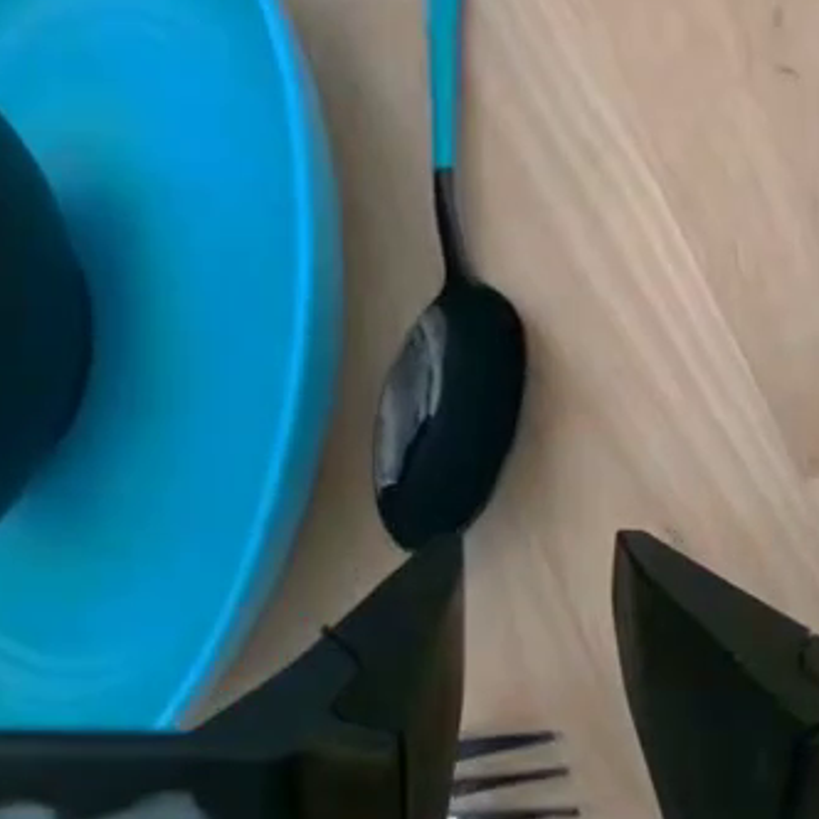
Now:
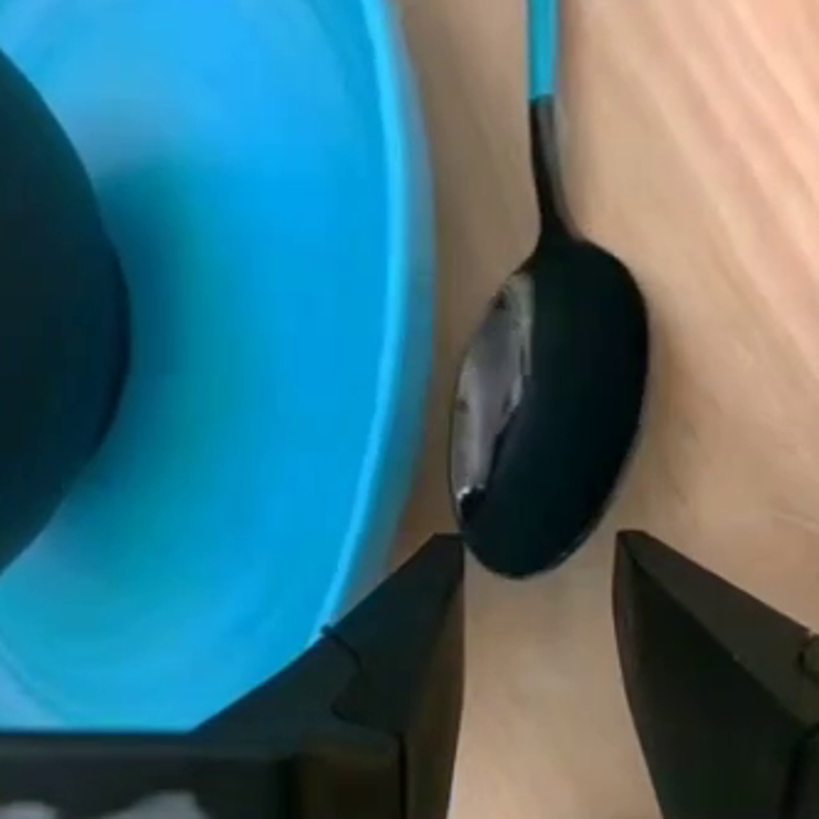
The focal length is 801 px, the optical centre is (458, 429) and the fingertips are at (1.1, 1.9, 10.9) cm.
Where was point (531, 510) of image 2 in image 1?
[434, 497]
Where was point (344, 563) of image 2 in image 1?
[256, 532]
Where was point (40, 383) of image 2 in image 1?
[18, 374]
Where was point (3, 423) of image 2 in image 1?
out of view
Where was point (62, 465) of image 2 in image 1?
[34, 449]
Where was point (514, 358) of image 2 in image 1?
[423, 380]
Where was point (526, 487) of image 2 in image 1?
[432, 480]
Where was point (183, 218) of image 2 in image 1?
[137, 231]
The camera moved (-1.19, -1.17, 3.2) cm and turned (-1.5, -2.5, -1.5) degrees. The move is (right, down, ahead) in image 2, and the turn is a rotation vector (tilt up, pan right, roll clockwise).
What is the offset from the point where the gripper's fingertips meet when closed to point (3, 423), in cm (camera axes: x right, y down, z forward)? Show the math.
In image 1: out of view, so can't triangulate
Estimated depth ≈ 13.2 cm
Right of the camera = (x - centre x) * depth / focal length = (3 - 458) * 13.2 / 801 = -7.5 cm
Down from the camera = (y - centre y) * depth / focal length = (423 - 429) * 13.2 / 801 = -0.1 cm
Offset = (right, down, depth) - fingertips = (-7.5, -0.1, 13.2) - (1.1, 1.9, 10.9) = (-8.6, -2.0, 2.3) cm
Between the fingers? no
